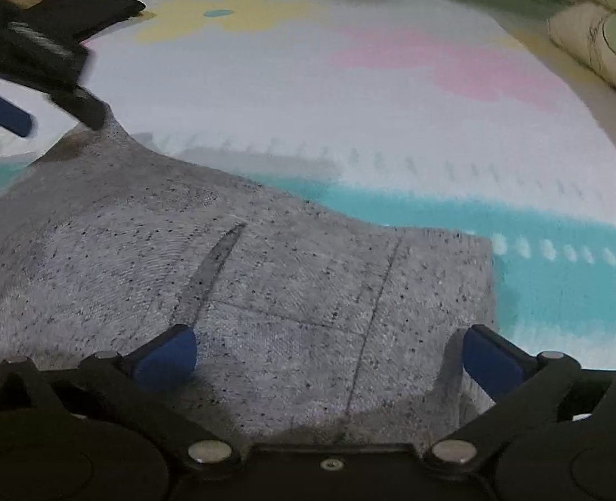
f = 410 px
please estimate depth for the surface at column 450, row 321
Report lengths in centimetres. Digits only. 15.8
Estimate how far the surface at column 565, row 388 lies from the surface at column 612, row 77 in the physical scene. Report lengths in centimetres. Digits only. 64.2
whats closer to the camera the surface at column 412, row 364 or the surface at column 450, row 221 surface at column 412, row 364
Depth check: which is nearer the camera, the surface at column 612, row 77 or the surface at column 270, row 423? surface at column 270, row 423
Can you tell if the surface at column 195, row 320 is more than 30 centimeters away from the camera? Nope
